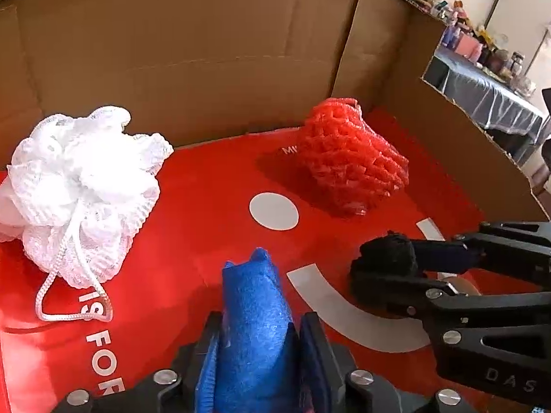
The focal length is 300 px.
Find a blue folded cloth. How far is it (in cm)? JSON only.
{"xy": [257, 338], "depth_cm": 9.7}
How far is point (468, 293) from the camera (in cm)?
15.8
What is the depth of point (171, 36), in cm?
13.0
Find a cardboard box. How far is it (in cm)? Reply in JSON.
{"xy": [169, 61], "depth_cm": 14.3}
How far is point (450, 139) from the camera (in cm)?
19.2
